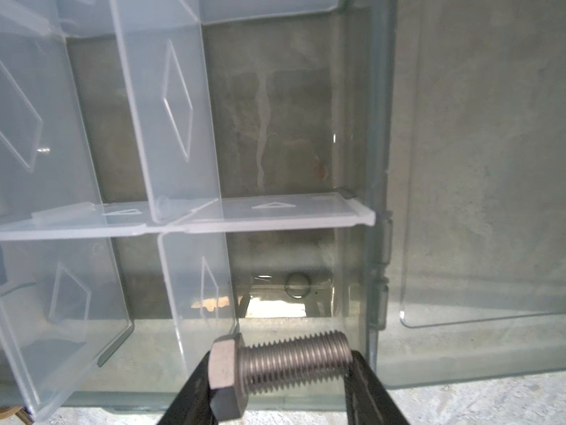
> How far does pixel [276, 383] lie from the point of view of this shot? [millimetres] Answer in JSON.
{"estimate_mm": 78}
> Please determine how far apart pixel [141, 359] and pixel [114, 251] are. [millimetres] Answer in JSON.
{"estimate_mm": 72}
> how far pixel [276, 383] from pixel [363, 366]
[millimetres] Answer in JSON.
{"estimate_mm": 29}
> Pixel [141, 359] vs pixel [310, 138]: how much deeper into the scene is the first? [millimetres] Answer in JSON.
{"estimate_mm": 36}
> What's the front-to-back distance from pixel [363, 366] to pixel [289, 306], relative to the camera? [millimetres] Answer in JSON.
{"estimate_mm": 61}
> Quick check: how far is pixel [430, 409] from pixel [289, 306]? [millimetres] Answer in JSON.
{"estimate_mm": 113}
